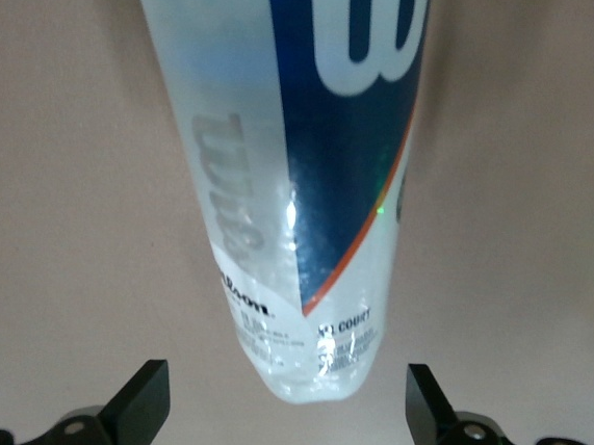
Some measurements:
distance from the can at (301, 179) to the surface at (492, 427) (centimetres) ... 8
